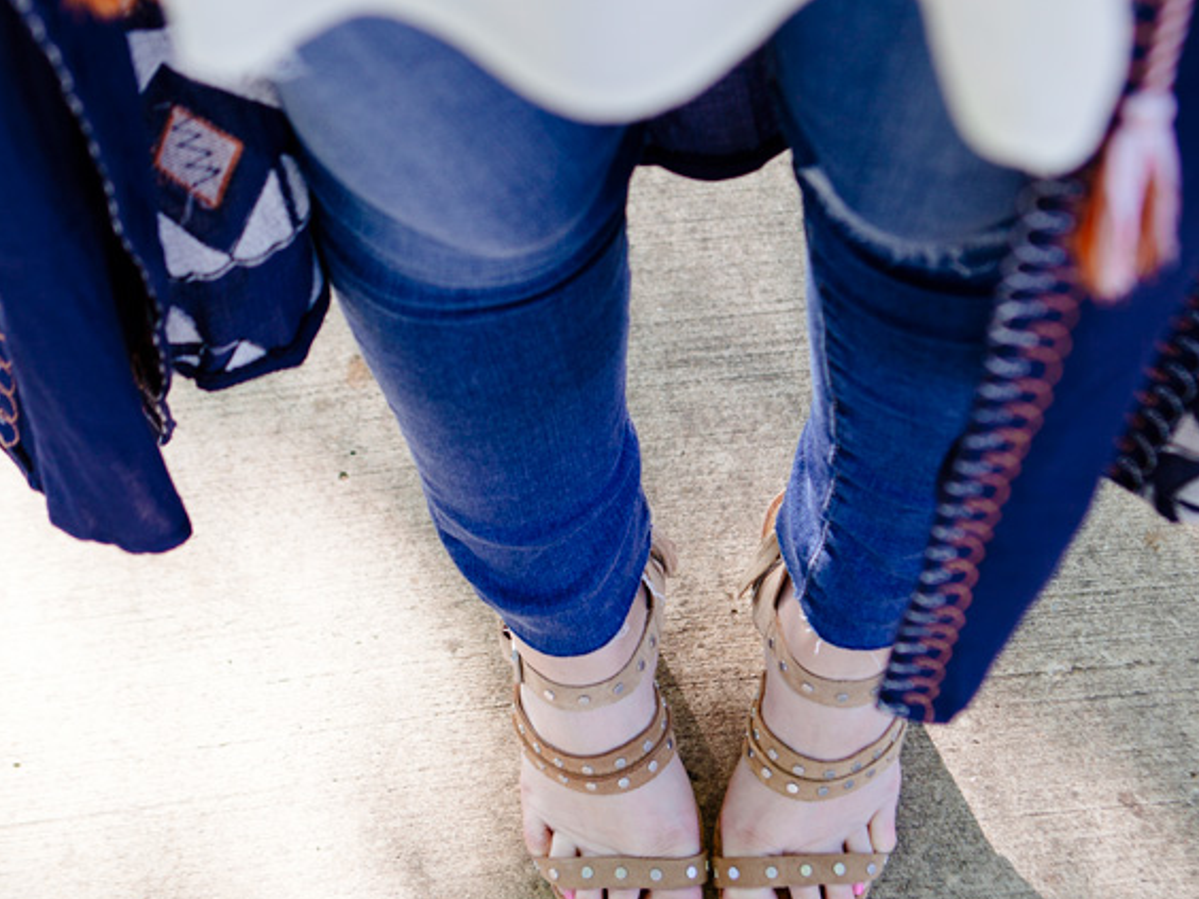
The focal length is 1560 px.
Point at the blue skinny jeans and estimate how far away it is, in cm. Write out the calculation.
Location: (545, 307)
Edge pixels: (328, 256), (978, 364)
Apparent size = √((978 - 328)² + (364 - 256)²) = 659 px
Real size ≈ 24.1 cm
Distance = focal length × real size / apparent size = 1560 × 24.1 / 659 = 57.1 cm
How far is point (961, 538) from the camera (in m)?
0.569
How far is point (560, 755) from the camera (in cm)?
83.4
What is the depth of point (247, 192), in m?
0.549
